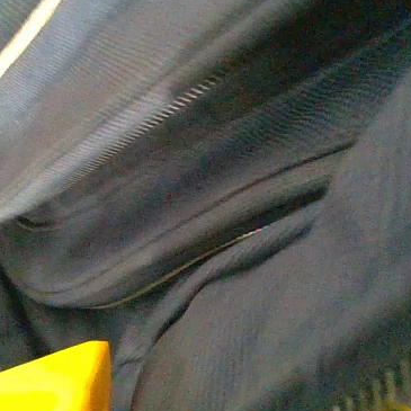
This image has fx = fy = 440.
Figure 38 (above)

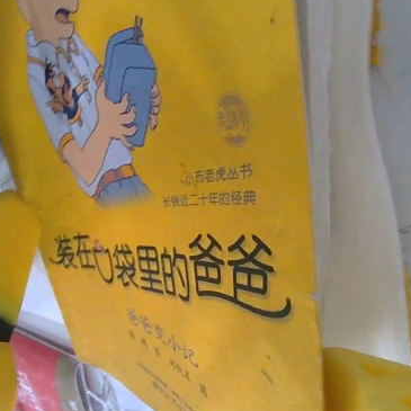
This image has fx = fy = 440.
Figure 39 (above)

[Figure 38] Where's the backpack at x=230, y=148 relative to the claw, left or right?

right

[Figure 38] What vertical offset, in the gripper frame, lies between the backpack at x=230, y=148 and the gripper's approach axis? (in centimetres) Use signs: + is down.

-3.5

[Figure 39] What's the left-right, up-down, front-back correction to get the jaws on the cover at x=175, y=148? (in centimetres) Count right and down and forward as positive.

(0.2, -3.9, 2.7)

